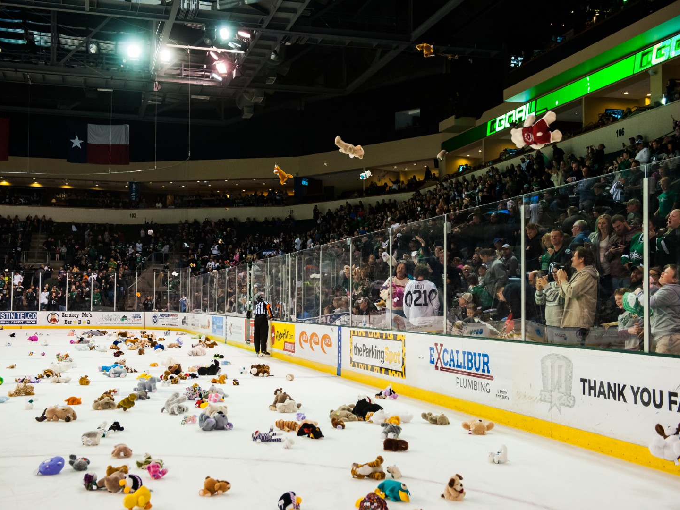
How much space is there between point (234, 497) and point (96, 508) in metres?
0.90

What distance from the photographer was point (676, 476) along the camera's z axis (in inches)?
204

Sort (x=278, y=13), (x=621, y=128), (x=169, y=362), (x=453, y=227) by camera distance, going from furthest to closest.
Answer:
(x=278, y=13), (x=621, y=128), (x=169, y=362), (x=453, y=227)

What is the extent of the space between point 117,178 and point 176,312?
15.6 meters

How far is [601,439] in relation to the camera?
236 inches

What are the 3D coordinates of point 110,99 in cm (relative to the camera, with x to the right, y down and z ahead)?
(-1363, -923, 3851)

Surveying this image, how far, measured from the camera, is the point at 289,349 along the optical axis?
15985mm

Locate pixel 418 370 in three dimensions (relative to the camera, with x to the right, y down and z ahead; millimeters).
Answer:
(1150, 1697, 9531)

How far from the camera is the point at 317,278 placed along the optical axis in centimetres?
1445

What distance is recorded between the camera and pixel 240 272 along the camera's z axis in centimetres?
2076

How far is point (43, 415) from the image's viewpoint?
7381 millimetres

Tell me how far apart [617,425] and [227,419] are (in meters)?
4.06

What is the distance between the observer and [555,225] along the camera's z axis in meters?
6.94

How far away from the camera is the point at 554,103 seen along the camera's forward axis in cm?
2198

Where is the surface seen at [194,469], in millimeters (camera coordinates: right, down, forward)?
(-1173, 1730, 5247)

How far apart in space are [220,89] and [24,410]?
83.2 feet

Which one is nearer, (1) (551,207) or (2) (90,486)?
(2) (90,486)

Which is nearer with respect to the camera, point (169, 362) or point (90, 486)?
point (90, 486)

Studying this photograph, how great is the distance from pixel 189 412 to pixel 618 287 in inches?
205

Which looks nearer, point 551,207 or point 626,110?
point 551,207

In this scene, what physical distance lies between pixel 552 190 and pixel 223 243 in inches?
1271

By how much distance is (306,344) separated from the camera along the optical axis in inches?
577

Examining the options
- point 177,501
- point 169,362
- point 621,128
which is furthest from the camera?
point 621,128
